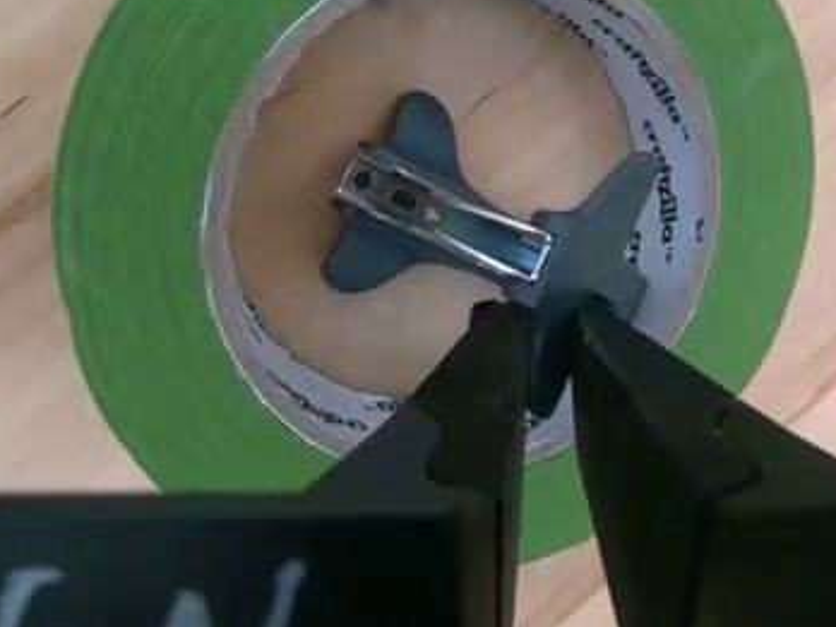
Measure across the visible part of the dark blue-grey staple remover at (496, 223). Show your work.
Physical size ~ 5.2 cm
Edges: (369, 144), (634, 310)
Apparent size = sqrt((634 - 369)**2 + (310 - 144)**2) = 313 px
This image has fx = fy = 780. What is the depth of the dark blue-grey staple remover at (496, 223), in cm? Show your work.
Distance from the camera = focal length * physical size / apparent size = 780 * 5.2 / 313 = 13.0 cm
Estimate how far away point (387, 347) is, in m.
0.14
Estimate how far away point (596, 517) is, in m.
0.09
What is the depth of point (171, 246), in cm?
10.5
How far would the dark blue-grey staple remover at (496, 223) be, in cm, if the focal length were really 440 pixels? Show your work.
Distance from the camera = focal length * physical size / apparent size = 440 * 5.2 / 313 = 7.3 cm
